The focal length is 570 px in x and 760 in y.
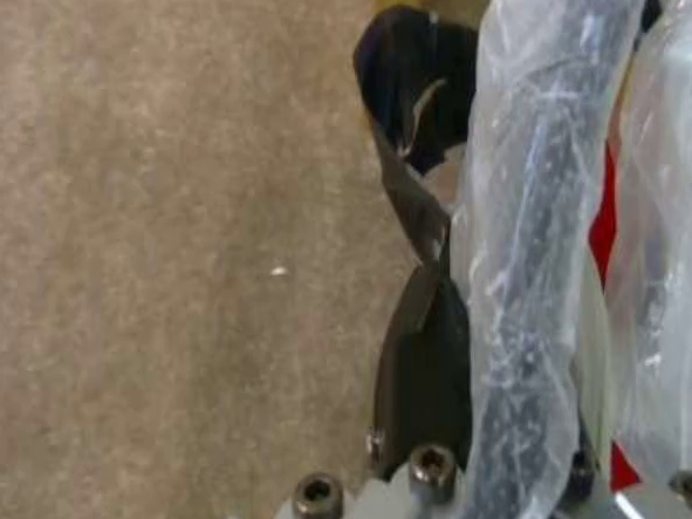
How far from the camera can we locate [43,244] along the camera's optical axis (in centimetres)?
37.2

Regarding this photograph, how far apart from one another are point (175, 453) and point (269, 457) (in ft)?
0.177

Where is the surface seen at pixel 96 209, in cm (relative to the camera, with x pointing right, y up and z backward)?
(-15.6, 2.3, -38.1)

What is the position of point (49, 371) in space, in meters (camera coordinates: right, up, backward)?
(-0.171, -0.050, -0.348)

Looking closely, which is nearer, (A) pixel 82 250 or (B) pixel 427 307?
(B) pixel 427 307

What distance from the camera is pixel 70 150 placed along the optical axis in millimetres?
392

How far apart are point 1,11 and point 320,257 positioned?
249 mm

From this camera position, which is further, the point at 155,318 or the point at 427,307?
the point at 155,318

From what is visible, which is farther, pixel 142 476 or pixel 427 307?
pixel 142 476

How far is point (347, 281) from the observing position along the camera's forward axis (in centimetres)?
37.6

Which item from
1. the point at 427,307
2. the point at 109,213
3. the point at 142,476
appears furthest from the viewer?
the point at 109,213

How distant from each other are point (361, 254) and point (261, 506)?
0.443ft

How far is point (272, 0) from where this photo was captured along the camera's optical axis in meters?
0.438

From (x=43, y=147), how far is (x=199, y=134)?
0.096 metres

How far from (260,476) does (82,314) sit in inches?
5.13

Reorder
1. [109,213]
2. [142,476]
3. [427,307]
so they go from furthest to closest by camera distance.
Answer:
[109,213]
[142,476]
[427,307]

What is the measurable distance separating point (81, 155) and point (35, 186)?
0.100 ft

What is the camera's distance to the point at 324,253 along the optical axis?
381mm

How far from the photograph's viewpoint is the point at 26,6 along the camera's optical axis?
1.385 feet

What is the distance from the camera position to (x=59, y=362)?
35.0 cm

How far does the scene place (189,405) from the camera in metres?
0.345

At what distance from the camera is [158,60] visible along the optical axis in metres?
0.417

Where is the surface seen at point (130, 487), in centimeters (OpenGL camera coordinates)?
(-12.1, -9.7, -33.0)
